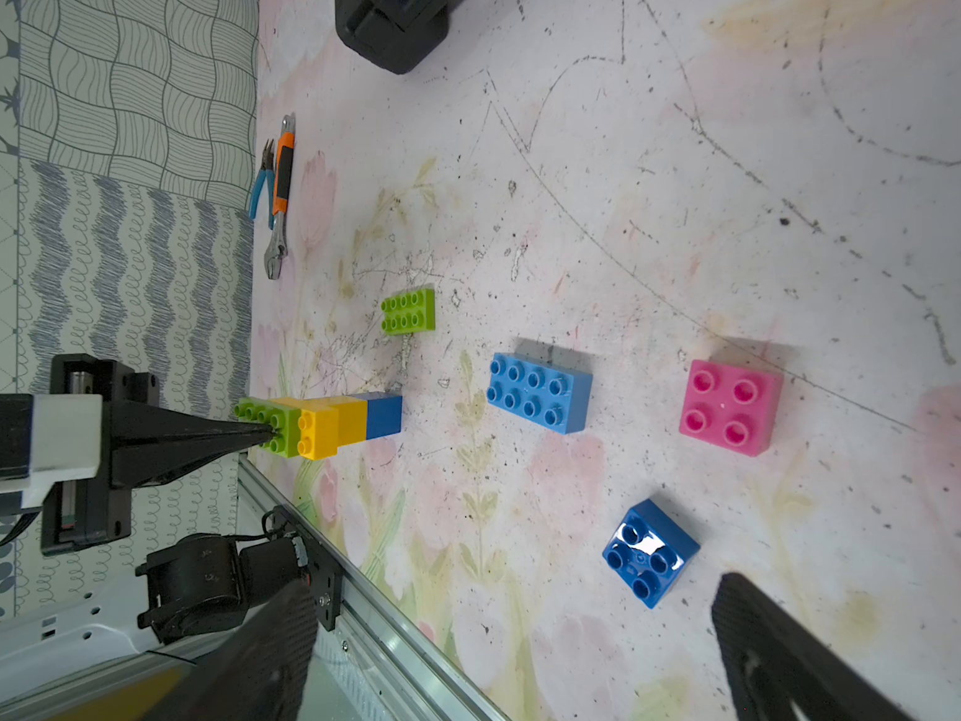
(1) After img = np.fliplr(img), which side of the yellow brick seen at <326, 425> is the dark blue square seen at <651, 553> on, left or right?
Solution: Left
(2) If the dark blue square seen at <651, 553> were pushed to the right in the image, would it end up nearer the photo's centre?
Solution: No
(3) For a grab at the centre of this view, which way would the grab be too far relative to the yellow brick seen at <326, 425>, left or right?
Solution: Right
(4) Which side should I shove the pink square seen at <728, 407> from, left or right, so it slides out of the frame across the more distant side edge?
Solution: Right
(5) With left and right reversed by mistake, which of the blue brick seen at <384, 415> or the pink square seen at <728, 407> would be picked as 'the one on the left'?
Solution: The pink square
